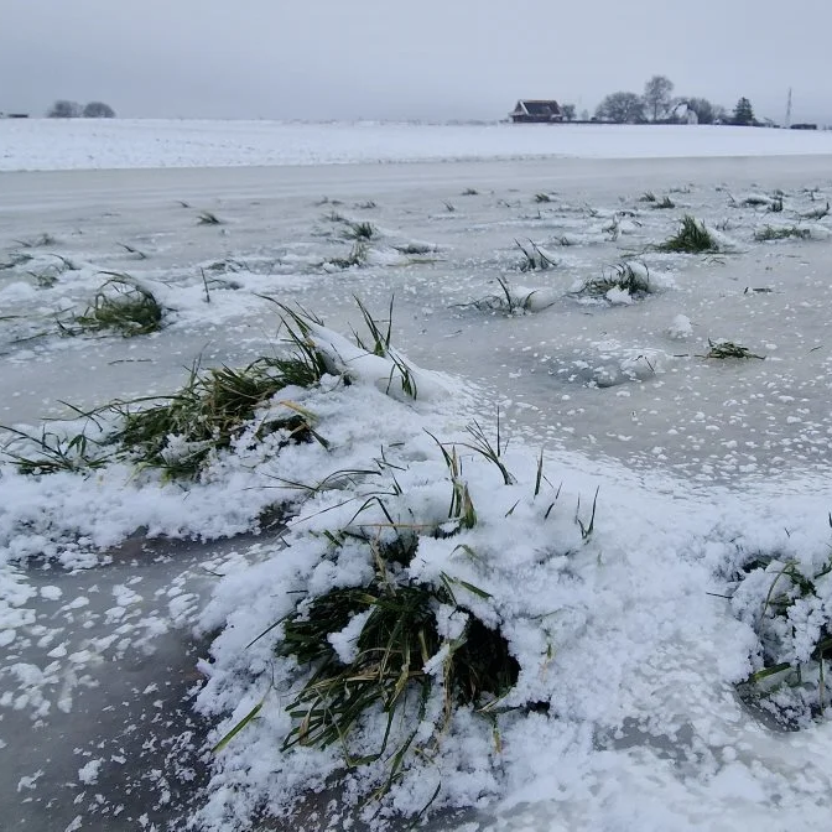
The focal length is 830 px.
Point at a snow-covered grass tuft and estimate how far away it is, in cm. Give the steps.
Location: (120, 310)
Edges: (60, 325), (159, 303)
Size in the image = √((159 - 60)² + (325 - 303)²) = 101 px
True size ≈ 16.4 cm
Distance = focal length × true size / size in the image = 830 × 16.4 / 101 = 134.8 cm
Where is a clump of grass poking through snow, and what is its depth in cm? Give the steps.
Location: (187, 415)
Edges: (17, 466), (386, 347)
Size in the image = √((386 - 17)² + (466 - 347)²) = 388 px
True size ≈ 41.7 cm
Distance = focal length × true size / size in the image = 830 × 41.7 / 388 = 89.2 cm
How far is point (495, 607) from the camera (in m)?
0.612
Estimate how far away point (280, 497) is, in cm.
80.9
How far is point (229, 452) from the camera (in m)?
0.857
